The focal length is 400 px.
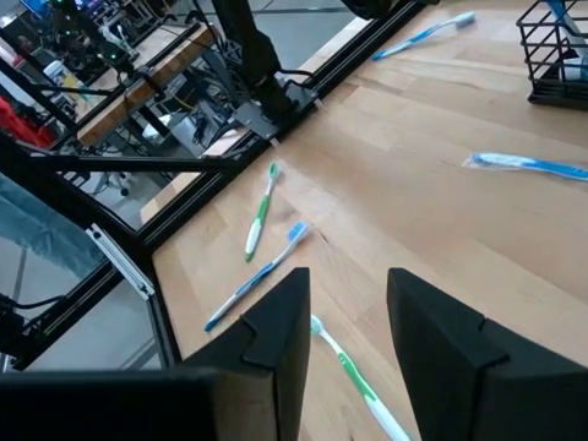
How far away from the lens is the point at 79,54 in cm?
252.7

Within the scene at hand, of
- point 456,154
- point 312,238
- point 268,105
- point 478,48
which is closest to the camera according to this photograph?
point 456,154

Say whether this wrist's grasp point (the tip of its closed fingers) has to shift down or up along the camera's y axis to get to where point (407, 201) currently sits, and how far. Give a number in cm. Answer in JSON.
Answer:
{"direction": "up", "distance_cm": 4.0}

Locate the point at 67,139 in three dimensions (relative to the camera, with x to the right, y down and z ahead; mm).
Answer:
(-993, -360, 1798)

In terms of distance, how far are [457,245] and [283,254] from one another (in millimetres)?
219

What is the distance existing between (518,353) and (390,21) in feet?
2.637

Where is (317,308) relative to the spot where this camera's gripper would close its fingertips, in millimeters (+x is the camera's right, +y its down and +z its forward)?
(10, 78, 325)

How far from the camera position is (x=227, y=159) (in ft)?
2.360

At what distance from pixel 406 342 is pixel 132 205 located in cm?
331.6

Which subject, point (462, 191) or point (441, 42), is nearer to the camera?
point (462, 191)

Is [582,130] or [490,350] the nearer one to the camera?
[490,350]

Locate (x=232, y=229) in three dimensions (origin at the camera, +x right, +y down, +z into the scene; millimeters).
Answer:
(-95, 14, 624)

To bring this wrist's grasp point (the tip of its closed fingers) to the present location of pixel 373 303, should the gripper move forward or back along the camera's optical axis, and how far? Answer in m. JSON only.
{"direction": "forward", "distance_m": 0.289}

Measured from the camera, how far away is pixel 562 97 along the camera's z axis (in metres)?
0.406

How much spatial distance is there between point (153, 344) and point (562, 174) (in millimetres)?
535

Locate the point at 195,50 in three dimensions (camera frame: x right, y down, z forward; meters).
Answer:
(-0.435, -0.753, 1.778)

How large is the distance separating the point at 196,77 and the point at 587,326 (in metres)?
3.226

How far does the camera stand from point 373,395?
0.335m

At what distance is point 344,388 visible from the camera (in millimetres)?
356

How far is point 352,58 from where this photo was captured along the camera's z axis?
2.406ft

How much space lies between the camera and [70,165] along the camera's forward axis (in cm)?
61.4

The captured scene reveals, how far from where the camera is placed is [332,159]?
23.36 inches

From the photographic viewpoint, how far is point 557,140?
0.391 m

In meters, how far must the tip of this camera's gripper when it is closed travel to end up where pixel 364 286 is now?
0.318

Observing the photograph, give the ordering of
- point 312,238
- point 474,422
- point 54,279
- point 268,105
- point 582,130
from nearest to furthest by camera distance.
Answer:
point 474,422, point 582,130, point 312,238, point 268,105, point 54,279

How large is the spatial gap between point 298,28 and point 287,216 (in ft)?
11.743

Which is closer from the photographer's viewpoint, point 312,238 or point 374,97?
point 312,238
